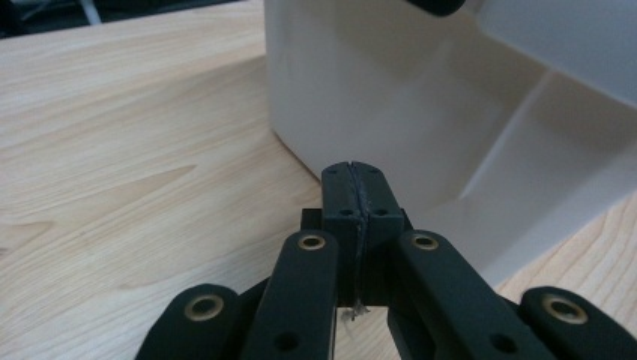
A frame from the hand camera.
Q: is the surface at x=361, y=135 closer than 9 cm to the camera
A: No
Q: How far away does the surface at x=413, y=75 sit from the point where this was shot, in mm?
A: Roughly 107 mm
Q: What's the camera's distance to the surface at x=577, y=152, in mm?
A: Roughly 80 mm
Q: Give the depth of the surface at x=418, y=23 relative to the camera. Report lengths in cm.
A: Roughly 9.7 cm
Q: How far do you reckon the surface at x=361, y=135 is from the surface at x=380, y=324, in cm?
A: Roughly 8.3 cm
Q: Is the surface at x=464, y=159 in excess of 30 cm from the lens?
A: No
